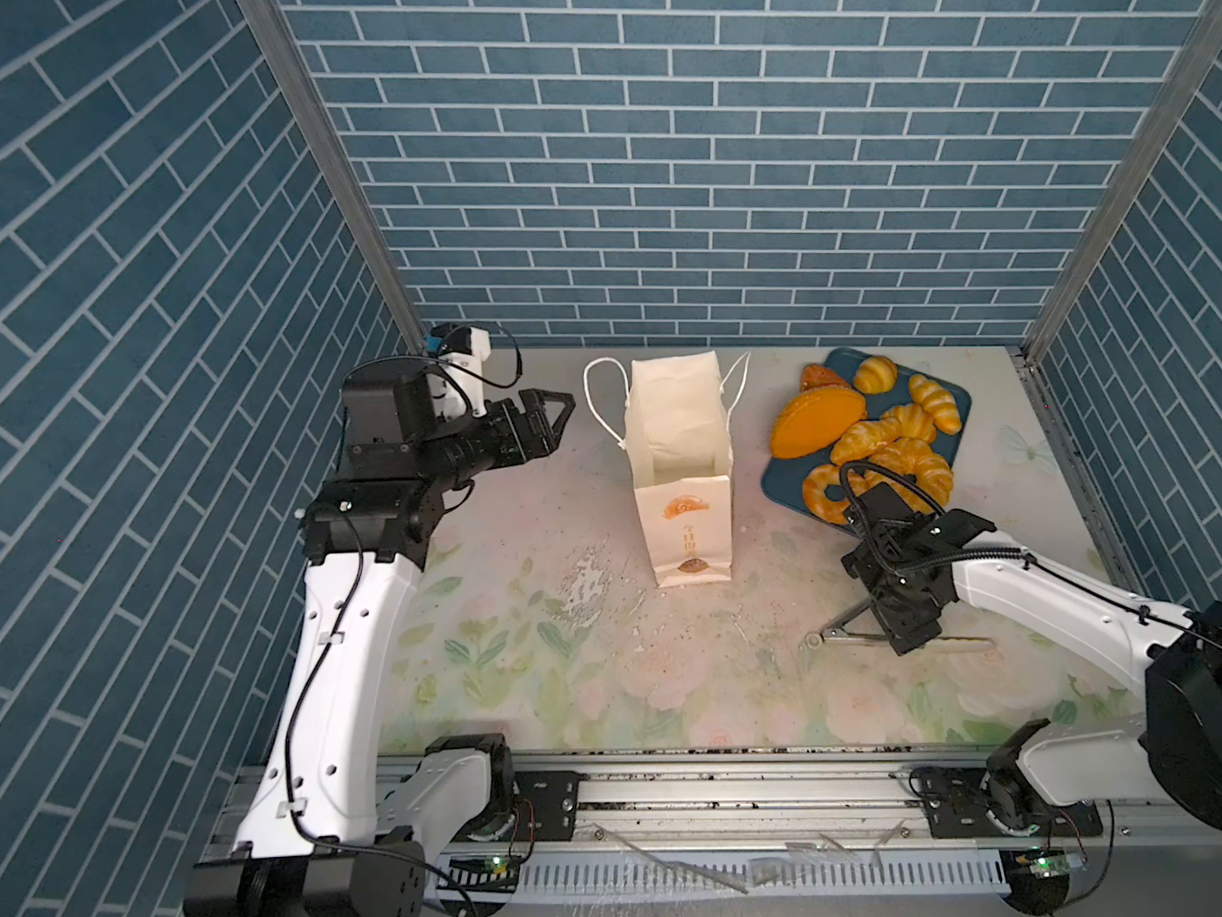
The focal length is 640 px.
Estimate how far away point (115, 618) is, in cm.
61.2
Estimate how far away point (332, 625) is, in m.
0.43
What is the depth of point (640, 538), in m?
0.81
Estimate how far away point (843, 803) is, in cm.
76.5
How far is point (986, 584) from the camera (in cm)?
57.5
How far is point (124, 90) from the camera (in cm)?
62.7
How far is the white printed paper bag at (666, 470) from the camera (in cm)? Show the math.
True size ≈ 34.0 cm
Opposite edges: (666, 351), (666, 588)
Size in the image = 588 - 351 = 237 px
Depth = focal length * true size / size in the image = 640 * 34.0 / 237 = 91.8 cm
